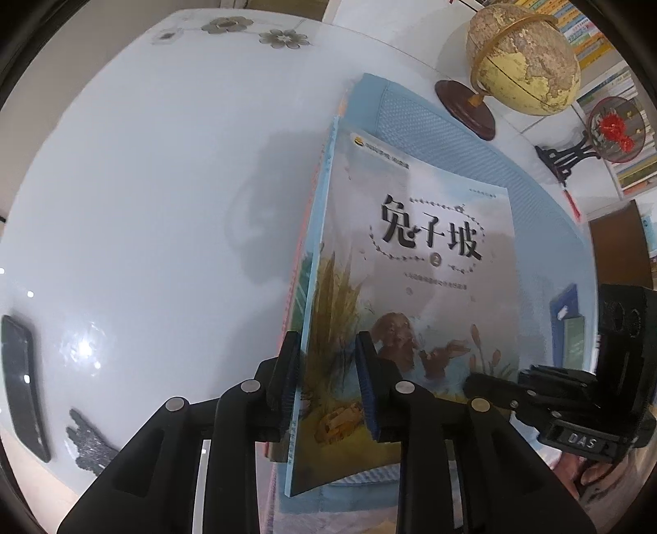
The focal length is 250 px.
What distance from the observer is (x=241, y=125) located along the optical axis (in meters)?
0.196

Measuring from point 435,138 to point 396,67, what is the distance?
0.531ft

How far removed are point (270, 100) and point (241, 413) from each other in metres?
0.264

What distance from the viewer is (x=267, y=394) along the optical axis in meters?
0.072

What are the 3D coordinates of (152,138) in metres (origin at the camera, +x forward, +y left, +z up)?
(0.170, 0.161, 0.126)

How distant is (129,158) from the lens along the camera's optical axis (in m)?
0.161

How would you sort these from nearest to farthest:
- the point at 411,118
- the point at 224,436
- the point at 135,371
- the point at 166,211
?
1. the point at 224,436
2. the point at 135,371
3. the point at 166,211
4. the point at 411,118

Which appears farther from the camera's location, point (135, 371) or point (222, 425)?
point (135, 371)

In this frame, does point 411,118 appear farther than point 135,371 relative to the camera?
Yes

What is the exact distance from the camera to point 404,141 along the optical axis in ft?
0.772

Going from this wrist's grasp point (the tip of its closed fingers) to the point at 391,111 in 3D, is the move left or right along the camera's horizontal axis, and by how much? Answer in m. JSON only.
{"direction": "right", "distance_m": 0.076}

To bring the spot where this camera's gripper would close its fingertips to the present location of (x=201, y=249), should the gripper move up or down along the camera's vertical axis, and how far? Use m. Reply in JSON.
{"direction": "up", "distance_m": 0.052}

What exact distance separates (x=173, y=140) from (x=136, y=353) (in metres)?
0.182

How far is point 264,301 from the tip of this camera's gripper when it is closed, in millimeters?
61

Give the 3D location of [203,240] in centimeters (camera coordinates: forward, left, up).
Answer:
(16.8, 8.9, 2.4)

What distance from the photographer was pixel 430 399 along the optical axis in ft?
0.217

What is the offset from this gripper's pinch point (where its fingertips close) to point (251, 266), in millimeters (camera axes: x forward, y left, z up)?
(44, 52, 39)

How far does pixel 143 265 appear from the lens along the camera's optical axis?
0.499 ft

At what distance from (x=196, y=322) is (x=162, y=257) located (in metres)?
0.054

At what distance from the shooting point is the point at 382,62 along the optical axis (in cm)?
28.0

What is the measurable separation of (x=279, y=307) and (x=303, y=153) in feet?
0.438

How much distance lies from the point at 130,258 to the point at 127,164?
3.60 inches

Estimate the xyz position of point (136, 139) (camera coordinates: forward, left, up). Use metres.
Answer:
(0.165, 0.179, 0.127)

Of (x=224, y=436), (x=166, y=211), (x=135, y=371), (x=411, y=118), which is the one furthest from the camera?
(x=411, y=118)

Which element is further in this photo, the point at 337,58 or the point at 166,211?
the point at 337,58

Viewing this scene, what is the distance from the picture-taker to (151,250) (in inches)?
6.13

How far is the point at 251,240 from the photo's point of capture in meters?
0.178
